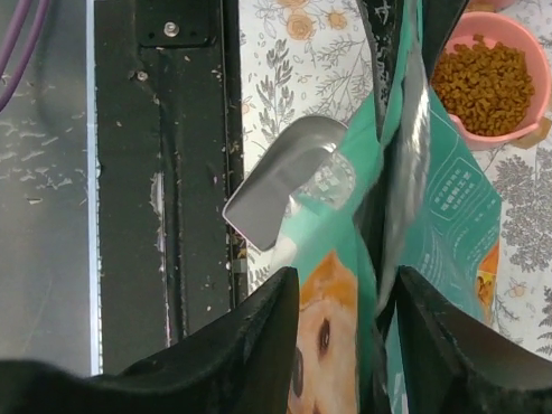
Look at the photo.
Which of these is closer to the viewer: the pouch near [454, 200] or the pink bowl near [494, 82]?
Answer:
The pouch is nearer the lens.
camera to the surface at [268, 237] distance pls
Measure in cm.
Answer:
Maybe 44.3 cm.
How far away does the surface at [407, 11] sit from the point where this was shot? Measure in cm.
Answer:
Depth: 12.7 cm.
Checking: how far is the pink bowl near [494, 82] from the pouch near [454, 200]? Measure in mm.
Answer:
About 256 mm apart.
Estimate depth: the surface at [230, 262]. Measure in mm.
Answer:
Roughly 476 mm.
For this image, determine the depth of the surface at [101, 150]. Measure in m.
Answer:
Around 0.491 m.
